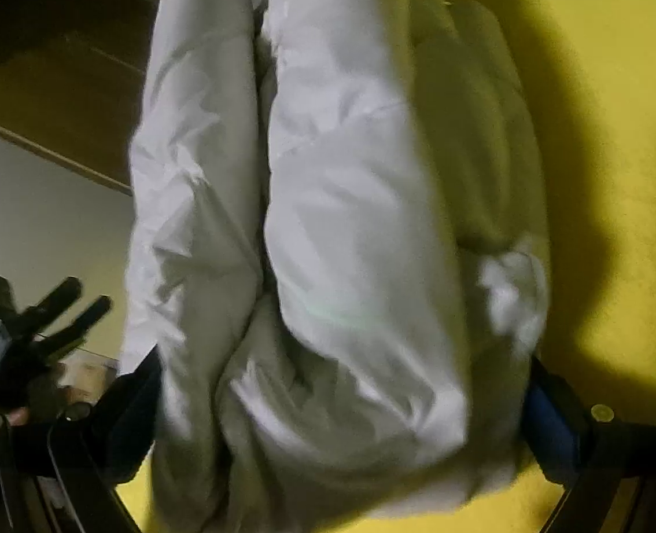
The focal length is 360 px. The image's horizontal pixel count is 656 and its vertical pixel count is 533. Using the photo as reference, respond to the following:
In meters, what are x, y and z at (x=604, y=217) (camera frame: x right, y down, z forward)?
(0.114, -0.018, 0.115)

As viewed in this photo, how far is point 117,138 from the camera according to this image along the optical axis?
1072 millimetres

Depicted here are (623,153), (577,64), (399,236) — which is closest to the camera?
(399,236)

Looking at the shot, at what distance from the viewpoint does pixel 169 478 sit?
0.08m

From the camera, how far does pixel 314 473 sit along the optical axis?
85 mm

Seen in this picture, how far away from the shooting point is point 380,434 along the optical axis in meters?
0.09

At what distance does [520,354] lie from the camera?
0.317ft

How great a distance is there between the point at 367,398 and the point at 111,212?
1.17 meters

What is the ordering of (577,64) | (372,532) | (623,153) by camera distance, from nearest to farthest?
(623,153), (577,64), (372,532)

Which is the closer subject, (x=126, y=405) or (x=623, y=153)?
(x=126, y=405)

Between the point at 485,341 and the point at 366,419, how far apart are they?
42mm

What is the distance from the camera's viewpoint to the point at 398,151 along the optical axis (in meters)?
0.08

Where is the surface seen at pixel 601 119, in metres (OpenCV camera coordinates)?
(0.126, -0.065, 0.120)

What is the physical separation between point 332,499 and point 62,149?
1.29m

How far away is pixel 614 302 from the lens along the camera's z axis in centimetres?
10.6

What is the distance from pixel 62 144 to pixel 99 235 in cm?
36.0

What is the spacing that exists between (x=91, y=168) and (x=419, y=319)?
1251 millimetres

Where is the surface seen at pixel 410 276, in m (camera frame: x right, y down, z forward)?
(0.019, 0.003, 0.083)

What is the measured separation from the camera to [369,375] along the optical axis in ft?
0.28

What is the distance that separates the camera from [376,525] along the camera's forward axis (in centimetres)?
16.4

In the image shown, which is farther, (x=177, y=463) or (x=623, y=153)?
(x=623, y=153)

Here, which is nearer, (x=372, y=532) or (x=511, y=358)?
(x=511, y=358)

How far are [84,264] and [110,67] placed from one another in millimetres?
845
